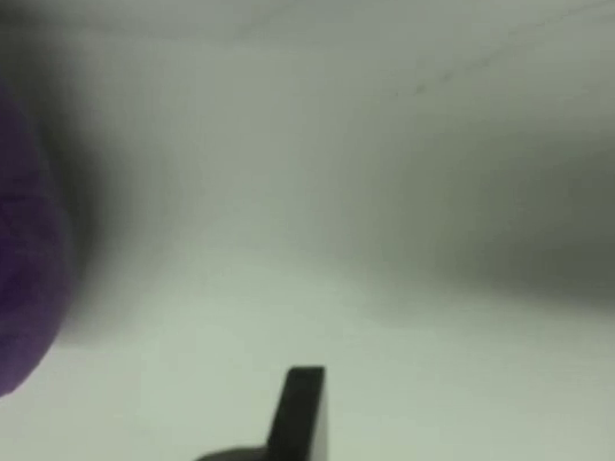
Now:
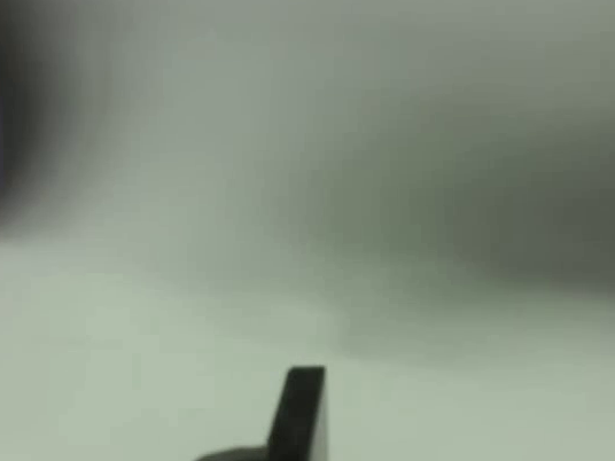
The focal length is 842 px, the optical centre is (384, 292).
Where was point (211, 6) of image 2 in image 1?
[249, 147]
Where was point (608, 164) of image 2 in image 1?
[591, 272]
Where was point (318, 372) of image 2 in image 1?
on the gripper
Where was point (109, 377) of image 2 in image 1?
out of view
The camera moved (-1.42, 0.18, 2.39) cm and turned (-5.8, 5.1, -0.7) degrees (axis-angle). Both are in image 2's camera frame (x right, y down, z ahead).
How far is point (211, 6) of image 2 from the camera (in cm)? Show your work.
Match in image 1: (249, 147)
Lens distortion: small
With the camera's turn undone = (249, 147) rotated by (5.8, -5.1, 0.7) degrees = (169, 51)
Parallax in y = 51 - 6 = 45 px
Pixels from centre = 51 - 292 = -241 px
Depth = (focal length · move down - pixels from centre · move ahead) / parallax = (842 · 0.18 - (-241) · 2.39) / 45 = (151.56 - (-575.99)) / 45 = 727.55 / 45 = 16.2 cm
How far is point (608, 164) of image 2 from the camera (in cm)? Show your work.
Match in image 1: (591, 272)
Lens distortion: small
With the camera's turn undone = (591, 272) rotated by (5.8, -5.1, 0.7) degrees = (515, 189)
Parallax in x = 515 - 608 = -93 px
Pixels from centre = 515 - 384 = 131 px
Depth = (focal length · move right - pixels from centre · move ahead) / parallax = (842 · (-1.42) - 131 · 2.39) / (-93) = (-1195.64 - 313.09) / (-93) = -1508.73 / (-93) = 16.2 cm
